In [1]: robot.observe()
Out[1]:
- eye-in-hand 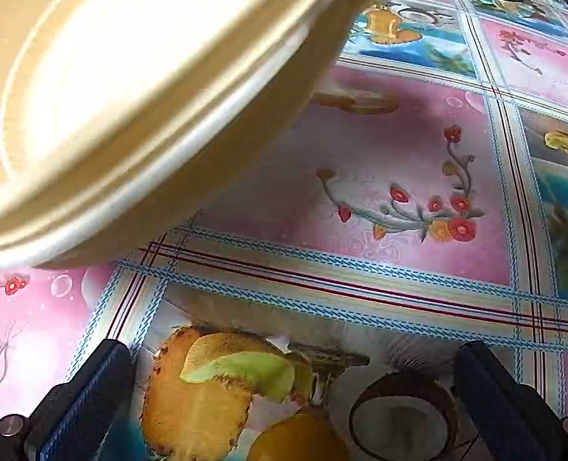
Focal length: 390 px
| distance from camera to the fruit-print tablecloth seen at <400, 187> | 158 mm |
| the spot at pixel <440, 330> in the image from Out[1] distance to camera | 120 mm |
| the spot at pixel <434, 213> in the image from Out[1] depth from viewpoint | 149 mm |
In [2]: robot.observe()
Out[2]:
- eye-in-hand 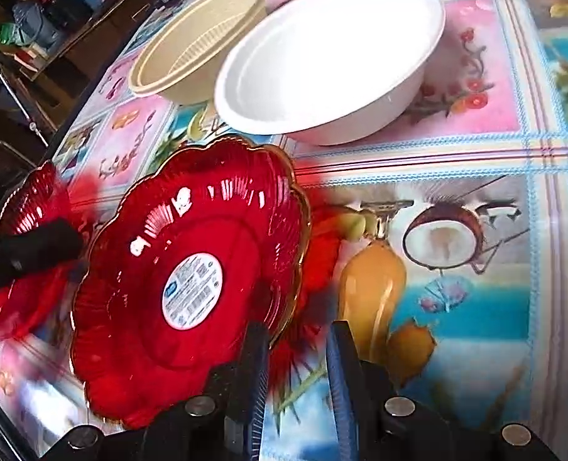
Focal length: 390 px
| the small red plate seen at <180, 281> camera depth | 215 mm |
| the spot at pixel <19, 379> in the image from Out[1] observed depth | 108 mm |
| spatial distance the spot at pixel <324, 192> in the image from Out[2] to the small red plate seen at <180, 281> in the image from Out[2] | 96 mm |
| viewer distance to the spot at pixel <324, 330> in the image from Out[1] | 122 mm |
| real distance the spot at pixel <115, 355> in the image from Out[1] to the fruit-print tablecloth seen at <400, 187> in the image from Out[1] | 126 mm |
